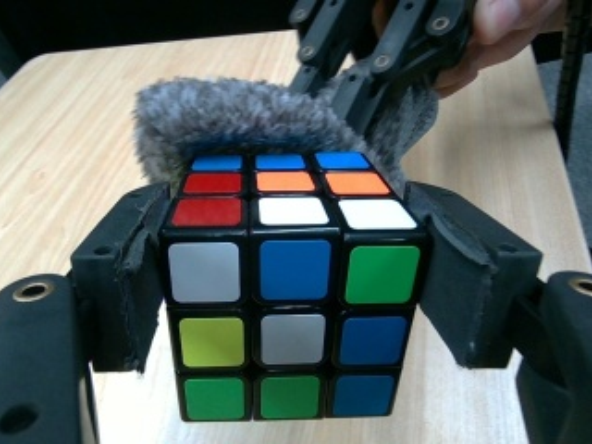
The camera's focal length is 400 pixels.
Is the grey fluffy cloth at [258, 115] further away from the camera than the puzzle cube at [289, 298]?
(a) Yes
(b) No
(a) Yes

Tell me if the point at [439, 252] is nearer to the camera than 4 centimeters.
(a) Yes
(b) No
(b) No

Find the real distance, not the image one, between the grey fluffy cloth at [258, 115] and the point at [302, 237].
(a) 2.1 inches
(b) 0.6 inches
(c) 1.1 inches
(a) 2.1 inches

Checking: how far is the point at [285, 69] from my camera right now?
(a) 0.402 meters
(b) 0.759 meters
(a) 0.402 meters

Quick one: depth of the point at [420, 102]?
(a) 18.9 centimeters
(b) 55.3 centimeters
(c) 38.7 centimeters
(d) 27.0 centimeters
(a) 18.9 centimeters

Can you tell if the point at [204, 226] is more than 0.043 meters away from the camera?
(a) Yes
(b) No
(a) Yes

